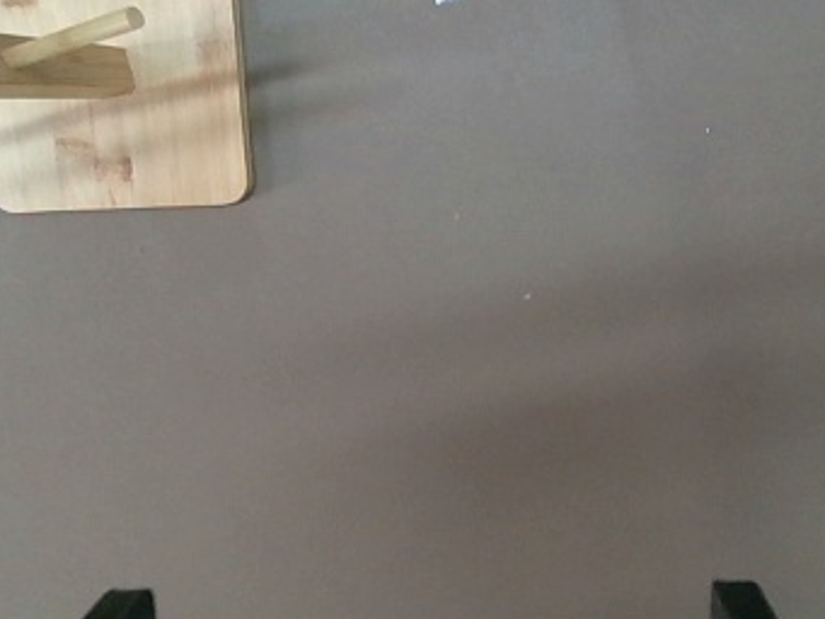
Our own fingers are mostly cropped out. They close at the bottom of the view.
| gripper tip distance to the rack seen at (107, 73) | 44.9 centimeters |
